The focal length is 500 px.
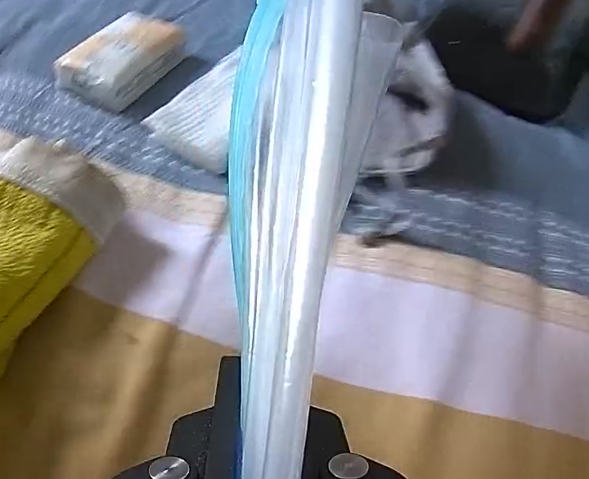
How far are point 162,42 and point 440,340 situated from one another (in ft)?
0.80

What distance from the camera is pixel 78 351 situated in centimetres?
20.0

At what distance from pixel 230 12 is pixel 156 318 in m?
0.27

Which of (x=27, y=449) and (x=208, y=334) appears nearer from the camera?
(x=27, y=449)

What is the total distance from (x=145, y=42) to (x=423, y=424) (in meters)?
0.28

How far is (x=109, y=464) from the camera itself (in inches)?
6.85

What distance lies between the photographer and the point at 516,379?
214 millimetres

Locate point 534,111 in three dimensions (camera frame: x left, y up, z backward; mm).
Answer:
(-180, 94, -339)

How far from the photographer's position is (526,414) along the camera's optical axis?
0.670 feet

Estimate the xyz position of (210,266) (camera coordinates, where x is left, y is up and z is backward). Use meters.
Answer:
(0.039, -0.013, -0.235)

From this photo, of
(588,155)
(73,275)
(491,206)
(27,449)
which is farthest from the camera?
(588,155)

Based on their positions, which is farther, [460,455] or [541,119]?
[541,119]

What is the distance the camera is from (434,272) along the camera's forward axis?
244mm

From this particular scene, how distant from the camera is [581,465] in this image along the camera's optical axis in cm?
19.0

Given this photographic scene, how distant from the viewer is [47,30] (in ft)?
1.14

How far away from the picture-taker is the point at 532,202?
285 mm

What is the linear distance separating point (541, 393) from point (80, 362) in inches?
8.23

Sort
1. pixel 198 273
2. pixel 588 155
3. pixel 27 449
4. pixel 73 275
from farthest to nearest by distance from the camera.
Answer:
1. pixel 588 155
2. pixel 198 273
3. pixel 73 275
4. pixel 27 449

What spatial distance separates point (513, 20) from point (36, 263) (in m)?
0.32

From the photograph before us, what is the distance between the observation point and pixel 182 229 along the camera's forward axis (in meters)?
0.25

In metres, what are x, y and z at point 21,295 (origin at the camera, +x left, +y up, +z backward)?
(0.109, -0.023, -0.182)

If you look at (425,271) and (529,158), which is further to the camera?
(529,158)

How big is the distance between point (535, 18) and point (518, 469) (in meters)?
0.27
